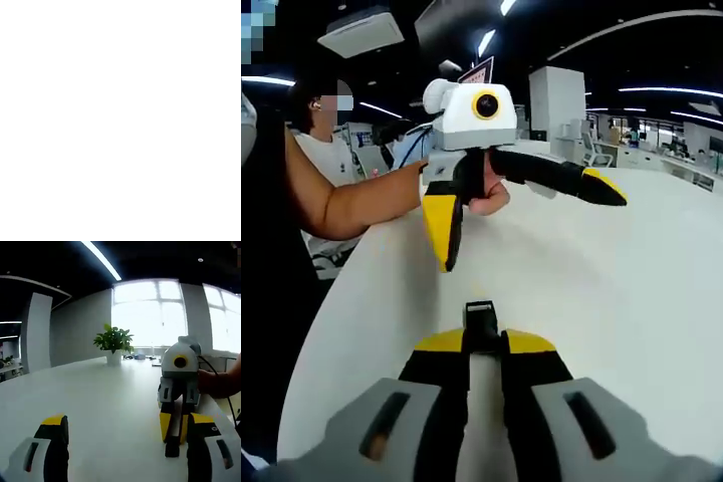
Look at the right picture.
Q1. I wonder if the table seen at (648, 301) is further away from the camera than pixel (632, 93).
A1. No.

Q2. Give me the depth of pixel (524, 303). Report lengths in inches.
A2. Roughly 6.3 inches.

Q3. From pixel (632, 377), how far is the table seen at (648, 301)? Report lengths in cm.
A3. Roughly 7.6 centimeters.

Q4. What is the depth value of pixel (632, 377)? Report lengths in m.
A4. Roughly 0.084 meters.

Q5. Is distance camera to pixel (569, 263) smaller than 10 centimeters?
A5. No.

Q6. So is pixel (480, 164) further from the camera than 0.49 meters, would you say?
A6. No.

